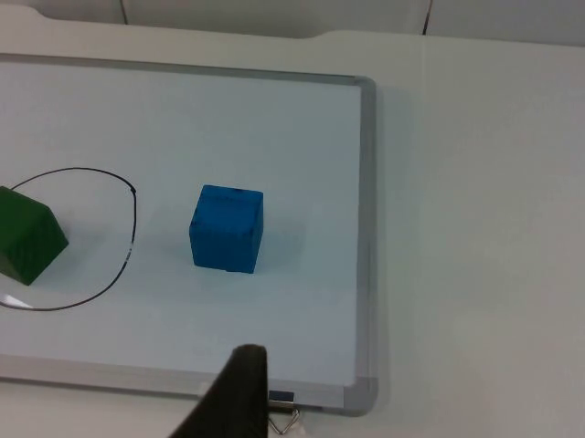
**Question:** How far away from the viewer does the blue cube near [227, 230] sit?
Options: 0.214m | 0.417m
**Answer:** 0.417m

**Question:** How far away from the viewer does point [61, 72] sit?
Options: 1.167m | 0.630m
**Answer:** 0.630m

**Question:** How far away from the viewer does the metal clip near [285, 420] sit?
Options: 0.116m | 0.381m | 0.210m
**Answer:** 0.381m

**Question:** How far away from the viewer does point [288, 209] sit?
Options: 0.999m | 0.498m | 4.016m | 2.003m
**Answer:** 0.498m

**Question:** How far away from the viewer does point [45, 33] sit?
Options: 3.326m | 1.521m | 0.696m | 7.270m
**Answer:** 0.696m

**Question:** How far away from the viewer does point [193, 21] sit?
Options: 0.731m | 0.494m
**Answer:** 0.731m

